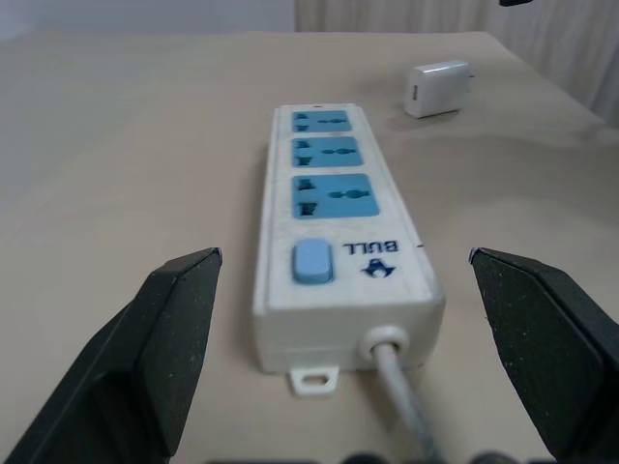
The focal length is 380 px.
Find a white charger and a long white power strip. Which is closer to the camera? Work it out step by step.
White charger: pixel (437, 87), depth ≈ 29.8 cm
Long white power strip: pixel (346, 282), depth ≈ 11.5 cm
Comparison: 11.5 < 29.8
Answer: long white power strip
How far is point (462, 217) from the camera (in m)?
0.201
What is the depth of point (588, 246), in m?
0.179
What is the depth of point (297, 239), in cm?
13.1
